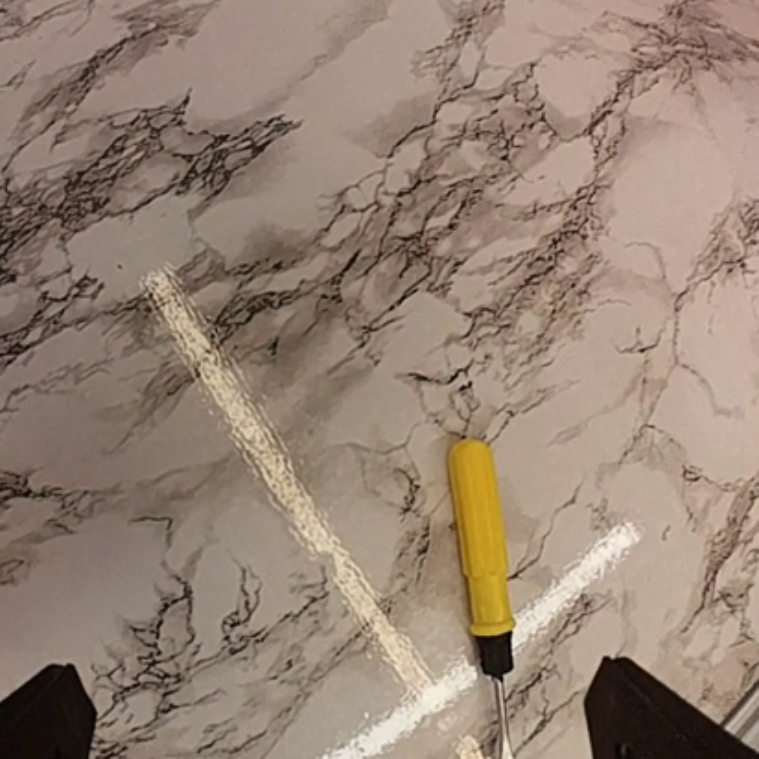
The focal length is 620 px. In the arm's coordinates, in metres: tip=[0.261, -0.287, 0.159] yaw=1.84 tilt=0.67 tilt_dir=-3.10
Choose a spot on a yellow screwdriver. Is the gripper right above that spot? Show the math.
Yellow screwdriver: pixel (470, 461)
Going straight down, the gripper lands at: (276, 602)
Offset right in the image: about 0.078 m
Offset up in the image: about 0.056 m
Image right, in the arm's axes = (cos(yaw), sin(yaw)) = (cos(1.84), sin(1.84)) = (-0.266, 0.964)
Image up, in the arm's axes = (-sin(yaw), cos(yaw)) = (-0.964, -0.266)
Move = offset right * image right + offset up * image up = 0.078 * (-0.266, 0.964) + 0.056 * (-0.964, -0.266) = (-0.075, 0.060) m
Target = tip + move = (0.261, -0.287) + (-0.075, 0.060) = (0.186, -0.227) m
Length of the move = sqrt((-0.075)^2 + 0.060^2) = 0.096 m
Lined up (within 0.02 m)? 0.096 >= 0.02, so no
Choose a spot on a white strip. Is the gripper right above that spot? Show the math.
White strip: pixel (371, 743)
Going straight down, the gripper lands at: (276, 602)
Offset right in the image: about 0.038 m
Offset up in the image: about -0.064 m
Image right, in the arm's axes = (cos(yaw), sin(yaw)) = (cos(1.84), sin(1.84)) = (-0.266, 0.964)
Image up, in the arm's axes = (-sin(yaw), cos(yaw)) = (-0.964, -0.266)
Move = offset right * image right + offset up * image up = 0.038 * (-0.266, 0.964) + (-0.064) * (-0.964, -0.266) = (0.052, 0.054) m
Target = tip + move = (0.261, -0.287) + (0.052, 0.054) = (0.313, -0.233) m
Length of the move = sqrt(0.052^2 + 0.054^2) = 0.075 m
Lined up (within 0.02 m)? 0.075 >= 0.02, so no
